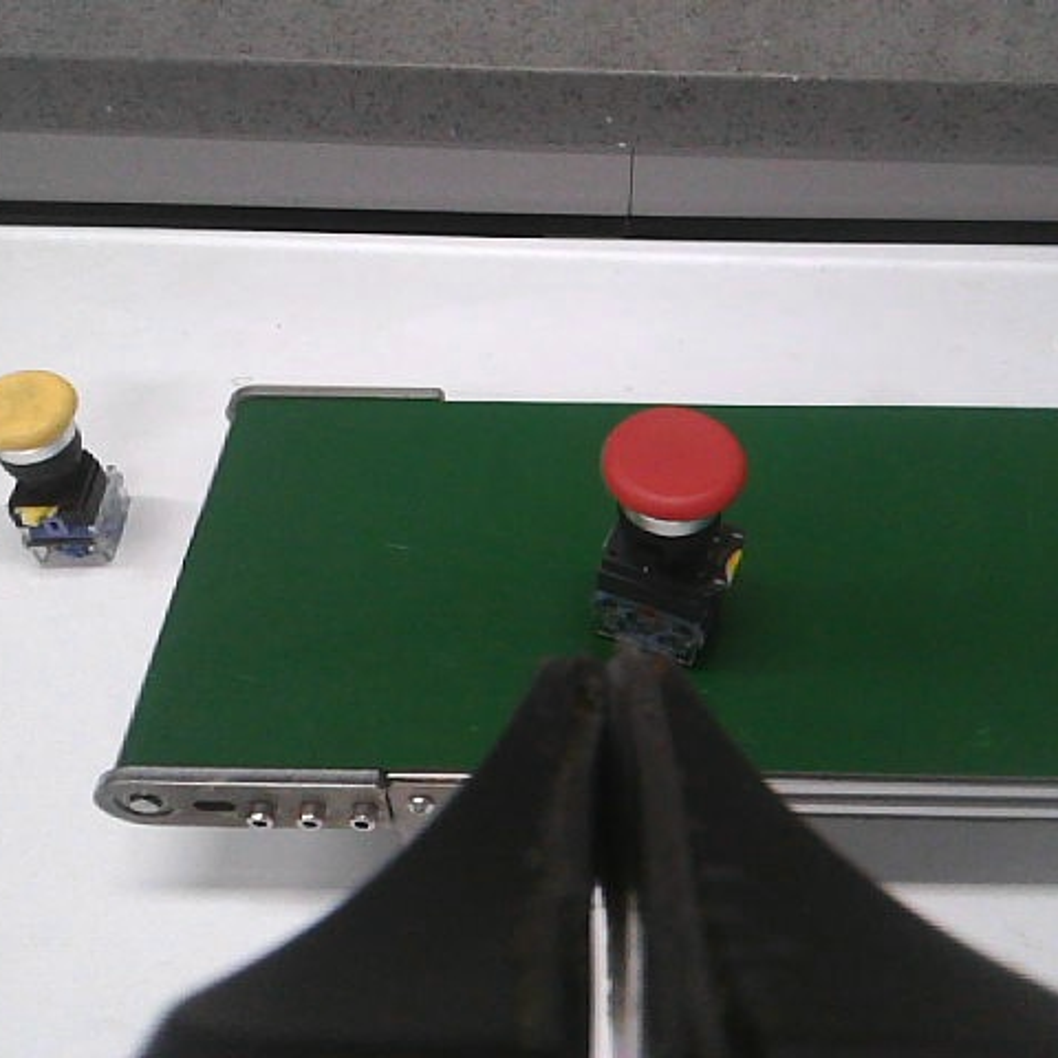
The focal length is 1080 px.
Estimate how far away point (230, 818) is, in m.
0.310
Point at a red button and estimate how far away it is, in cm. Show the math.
Position in the image: (673, 461)
Edge pixels: (602, 463), (746, 463)
Span in the image = 746 - 602 = 144 px
Physical span ~ 3.8 cm
Depth = focal length * physical span / span in the image = 1080 * 3.8 / 144 = 28.5 cm
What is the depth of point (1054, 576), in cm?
35.2
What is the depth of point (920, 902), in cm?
35.0
